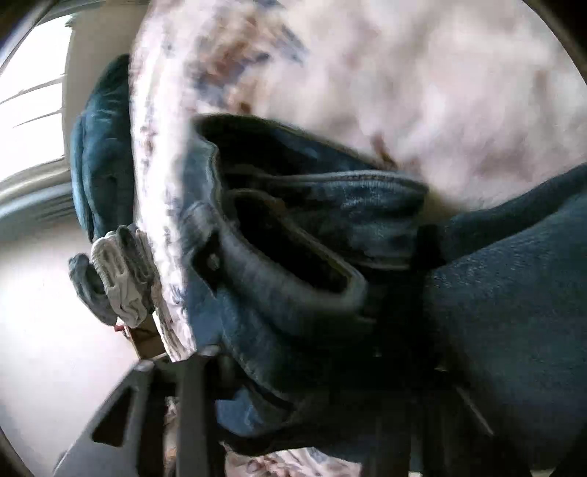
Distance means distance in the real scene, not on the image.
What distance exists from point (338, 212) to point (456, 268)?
0.153 feet

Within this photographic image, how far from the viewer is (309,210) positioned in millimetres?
86

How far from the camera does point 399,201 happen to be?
6.5cm

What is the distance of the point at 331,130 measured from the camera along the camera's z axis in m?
0.081

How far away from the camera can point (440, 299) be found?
0.061 m

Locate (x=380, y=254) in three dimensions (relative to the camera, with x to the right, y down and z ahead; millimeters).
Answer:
(30, 4, 74)

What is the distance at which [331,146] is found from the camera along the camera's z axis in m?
0.080

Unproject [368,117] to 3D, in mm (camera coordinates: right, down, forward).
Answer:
(27, -45, 70)

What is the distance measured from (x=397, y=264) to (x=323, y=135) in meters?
0.058

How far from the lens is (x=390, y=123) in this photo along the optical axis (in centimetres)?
6.6

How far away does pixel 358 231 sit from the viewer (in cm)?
7.8

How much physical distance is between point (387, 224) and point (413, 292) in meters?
0.025

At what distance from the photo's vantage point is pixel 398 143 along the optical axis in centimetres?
6.6

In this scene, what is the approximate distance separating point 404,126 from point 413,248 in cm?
4.2

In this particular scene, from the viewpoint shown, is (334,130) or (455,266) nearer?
(455,266)

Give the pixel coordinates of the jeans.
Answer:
[312, 275]

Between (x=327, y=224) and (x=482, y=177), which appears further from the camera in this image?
(x=327, y=224)
